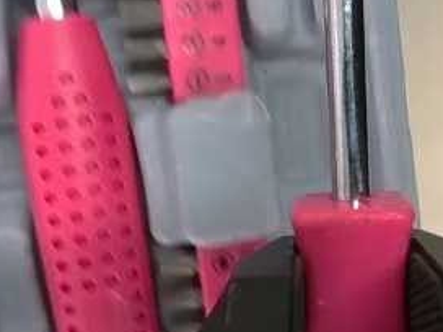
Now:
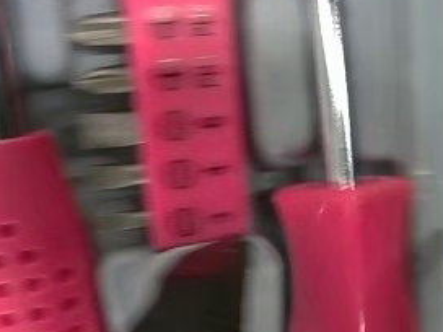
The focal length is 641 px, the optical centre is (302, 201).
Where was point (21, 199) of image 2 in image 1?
[76, 57]
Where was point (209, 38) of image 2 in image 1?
out of view
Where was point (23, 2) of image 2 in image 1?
out of view
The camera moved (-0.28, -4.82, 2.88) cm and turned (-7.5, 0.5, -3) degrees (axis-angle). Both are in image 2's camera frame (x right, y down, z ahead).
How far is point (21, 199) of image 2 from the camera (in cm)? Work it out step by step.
Same point in image 1: (76, 57)
Lens distortion: small
Corrected for the turn = (76, 57) rotated by (7.5, -0.5, 3) degrees = (71, -47)
Parallax in y = -47 - 199 = -246 px
Pixels from centre = -47 - 201 = -248 px
Depth = (focal length * move down - pixels from centre * move ahead) / parallax = (641 * (-4.82) - (-248) * 2.88) / (-246) = (-3089.62 - (-714.24)) / (-246) = -2375.38 / (-246) = 9.7 cm
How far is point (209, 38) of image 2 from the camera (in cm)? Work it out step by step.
Same point in image 1: out of view, so can't triangulate
Depth by eye ≈ 9.7 cm
